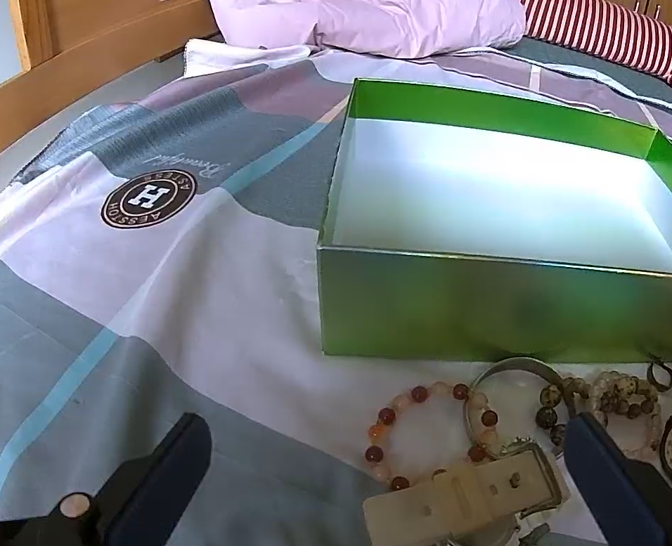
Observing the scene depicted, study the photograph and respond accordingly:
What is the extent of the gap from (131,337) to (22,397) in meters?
0.081

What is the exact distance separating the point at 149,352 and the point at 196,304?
44 millimetres

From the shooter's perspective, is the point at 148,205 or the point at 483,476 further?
the point at 148,205

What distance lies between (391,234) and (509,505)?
7.90 inches

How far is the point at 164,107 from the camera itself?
1.318 ft

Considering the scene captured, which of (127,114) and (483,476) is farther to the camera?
(127,114)

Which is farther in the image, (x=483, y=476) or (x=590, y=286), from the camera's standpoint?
(x=590, y=286)

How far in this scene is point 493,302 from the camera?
18.0 centimetres

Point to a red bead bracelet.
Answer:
[420, 431]

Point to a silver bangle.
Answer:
[514, 371]

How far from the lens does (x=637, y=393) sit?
18.1cm

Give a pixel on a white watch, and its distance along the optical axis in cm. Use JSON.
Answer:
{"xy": [462, 504], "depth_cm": 11.4}

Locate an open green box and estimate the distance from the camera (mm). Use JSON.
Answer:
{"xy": [546, 308], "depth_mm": 180}

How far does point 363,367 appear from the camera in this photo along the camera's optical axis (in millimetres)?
212

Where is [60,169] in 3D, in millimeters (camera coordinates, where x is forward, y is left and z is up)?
(315, 243, 92)

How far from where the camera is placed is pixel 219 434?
0.608 ft

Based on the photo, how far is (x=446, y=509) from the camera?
11.4 centimetres

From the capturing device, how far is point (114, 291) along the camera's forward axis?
0.251 metres

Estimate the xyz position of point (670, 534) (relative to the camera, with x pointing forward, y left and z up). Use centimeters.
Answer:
(4.9, -5.8, -4.6)

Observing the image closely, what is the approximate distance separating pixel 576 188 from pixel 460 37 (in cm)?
40.2

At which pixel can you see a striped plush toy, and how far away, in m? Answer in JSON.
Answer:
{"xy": [630, 30], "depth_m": 0.716}

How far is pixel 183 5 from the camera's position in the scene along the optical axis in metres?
0.546
